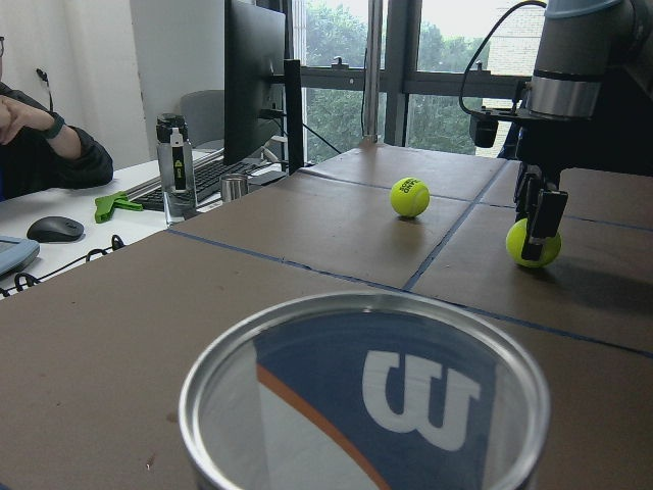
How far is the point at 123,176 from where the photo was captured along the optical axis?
1.397 m

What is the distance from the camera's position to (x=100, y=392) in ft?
1.337

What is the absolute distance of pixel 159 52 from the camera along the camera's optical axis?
7.292ft

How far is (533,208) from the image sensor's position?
57.6cm

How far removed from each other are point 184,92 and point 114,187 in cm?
127.4

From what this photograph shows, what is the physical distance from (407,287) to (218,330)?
0.772 feet

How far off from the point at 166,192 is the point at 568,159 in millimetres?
755

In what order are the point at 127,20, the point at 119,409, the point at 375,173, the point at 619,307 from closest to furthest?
the point at 119,409 < the point at 619,307 < the point at 375,173 < the point at 127,20

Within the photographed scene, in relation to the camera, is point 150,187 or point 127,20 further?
point 127,20

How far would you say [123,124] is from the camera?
7.512 feet

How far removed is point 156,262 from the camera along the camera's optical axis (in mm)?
642

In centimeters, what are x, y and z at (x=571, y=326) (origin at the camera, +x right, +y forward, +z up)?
(26.4, 51.2, -8.5)

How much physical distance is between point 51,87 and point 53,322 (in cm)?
219.2

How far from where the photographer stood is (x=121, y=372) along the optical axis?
1.417 ft

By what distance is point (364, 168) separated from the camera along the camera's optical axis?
44.22 inches

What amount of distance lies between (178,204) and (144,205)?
18.6cm

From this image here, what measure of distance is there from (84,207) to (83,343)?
77.6 cm

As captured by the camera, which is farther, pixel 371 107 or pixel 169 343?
pixel 371 107

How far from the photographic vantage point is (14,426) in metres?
0.370

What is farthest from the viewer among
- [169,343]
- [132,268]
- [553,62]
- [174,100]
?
[174,100]

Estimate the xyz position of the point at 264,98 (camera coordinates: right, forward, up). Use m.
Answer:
(-0.151, 1.153, 0.362)

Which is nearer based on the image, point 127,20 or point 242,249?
point 242,249

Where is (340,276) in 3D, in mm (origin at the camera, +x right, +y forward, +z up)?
(17, 613, -37)
